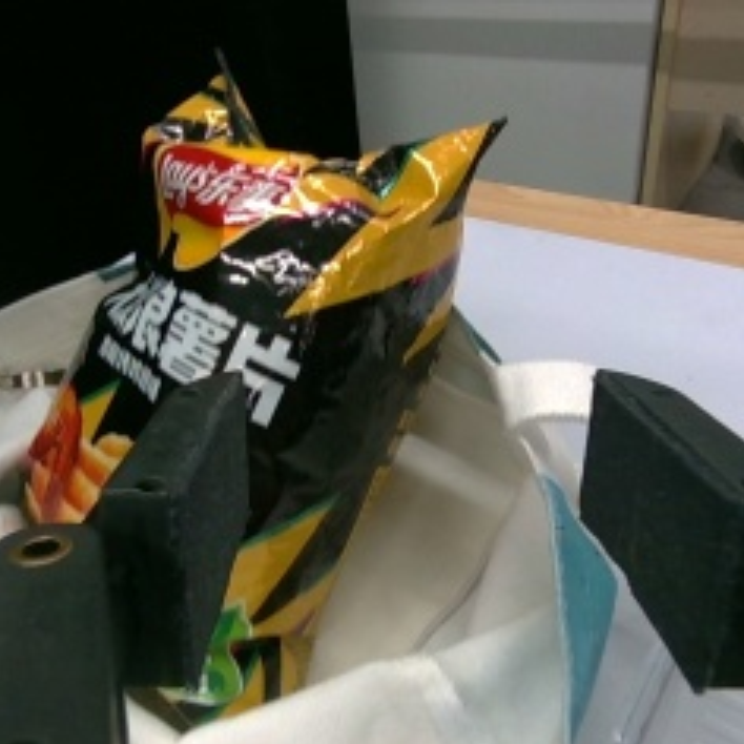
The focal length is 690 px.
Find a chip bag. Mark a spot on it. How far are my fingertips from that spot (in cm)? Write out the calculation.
Where the fingertips would meet: pixel (412, 418), depth ≈ 11.2 cm
Chip bag: pixel (291, 288), depth ≈ 18.8 cm
Forward = object depth − fingertip depth = 18.8 − 11.2 = 7.6 cm
Right of the fingertips ≈ -2.7 cm
Down from the fingertips ≈ -3.1 cm
Total distance = √(forward² + right² + down²) = √(7.6² + (-2.7)² + (-3.1)²) = 8.6 cm
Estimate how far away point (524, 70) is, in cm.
143.2
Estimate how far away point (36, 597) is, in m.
0.065
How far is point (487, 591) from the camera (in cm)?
22.8
